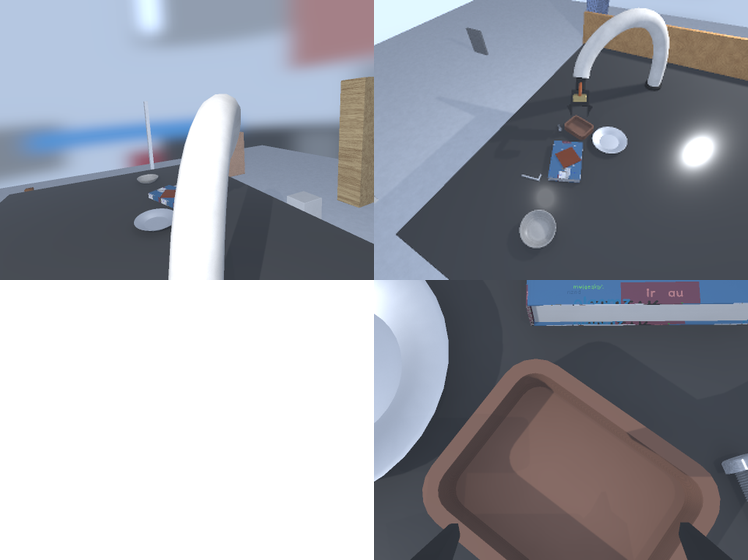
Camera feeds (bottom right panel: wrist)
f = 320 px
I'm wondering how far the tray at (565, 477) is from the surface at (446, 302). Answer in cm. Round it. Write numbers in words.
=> thirteen centimetres
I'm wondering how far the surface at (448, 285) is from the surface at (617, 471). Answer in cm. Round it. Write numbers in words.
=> fifteen centimetres
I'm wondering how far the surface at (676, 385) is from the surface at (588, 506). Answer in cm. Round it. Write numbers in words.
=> eight centimetres
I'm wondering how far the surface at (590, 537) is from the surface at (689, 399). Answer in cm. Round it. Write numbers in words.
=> nine centimetres
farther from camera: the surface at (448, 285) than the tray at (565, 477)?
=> yes
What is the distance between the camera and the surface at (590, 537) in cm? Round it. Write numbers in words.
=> seventeen centimetres
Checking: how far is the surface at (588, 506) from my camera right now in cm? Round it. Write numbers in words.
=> seventeen centimetres
